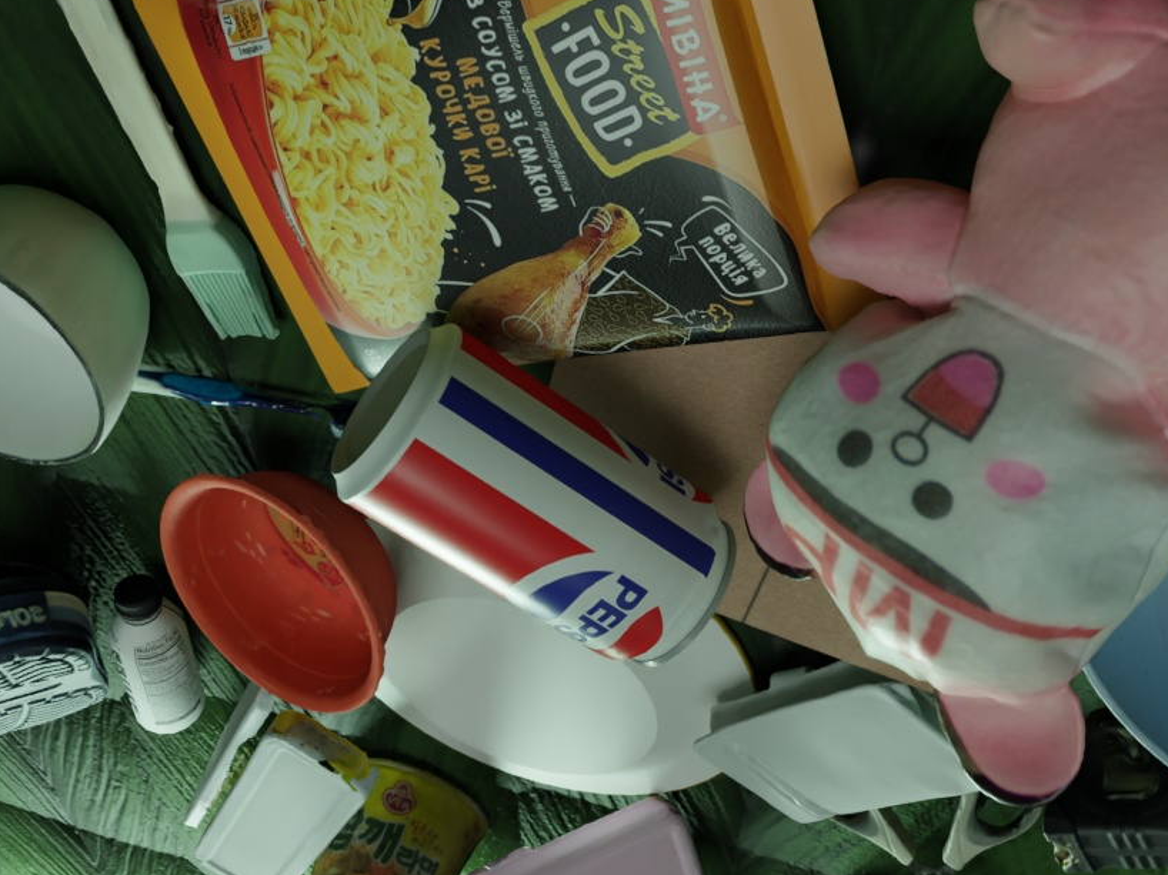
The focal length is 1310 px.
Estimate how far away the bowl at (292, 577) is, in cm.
60.7
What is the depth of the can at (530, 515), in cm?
45.8
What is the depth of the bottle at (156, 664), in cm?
72.7
